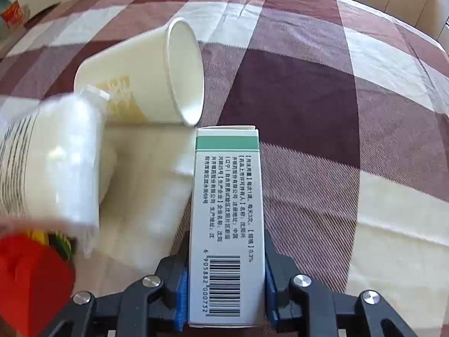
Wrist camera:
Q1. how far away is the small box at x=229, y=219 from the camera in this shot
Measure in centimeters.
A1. 9.4

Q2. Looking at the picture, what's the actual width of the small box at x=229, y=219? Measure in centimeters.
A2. 3.0

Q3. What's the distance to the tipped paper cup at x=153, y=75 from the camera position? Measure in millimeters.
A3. 116

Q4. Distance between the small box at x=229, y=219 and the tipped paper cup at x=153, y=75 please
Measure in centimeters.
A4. 8.7

